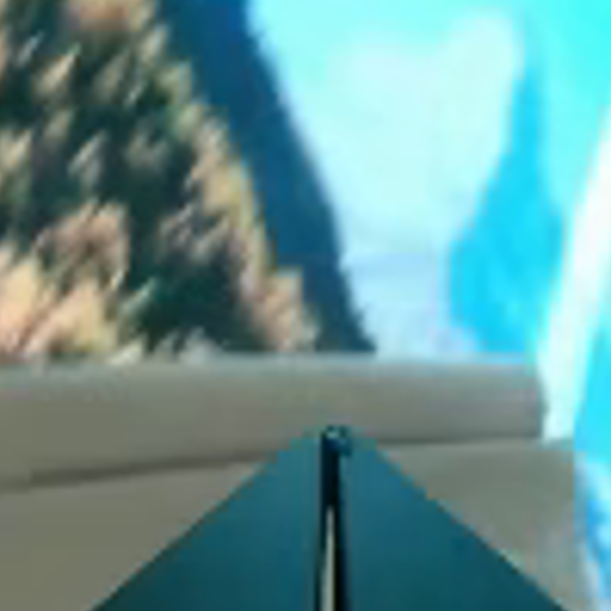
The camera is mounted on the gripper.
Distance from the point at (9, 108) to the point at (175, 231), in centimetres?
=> 7.8
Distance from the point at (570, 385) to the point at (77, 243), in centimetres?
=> 27.8
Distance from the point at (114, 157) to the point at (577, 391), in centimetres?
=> 27.1
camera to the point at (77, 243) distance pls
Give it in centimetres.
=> 50.3
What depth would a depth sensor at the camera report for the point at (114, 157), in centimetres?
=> 52.5
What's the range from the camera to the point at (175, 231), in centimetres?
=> 53.8
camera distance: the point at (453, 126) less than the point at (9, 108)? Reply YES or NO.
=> NO.
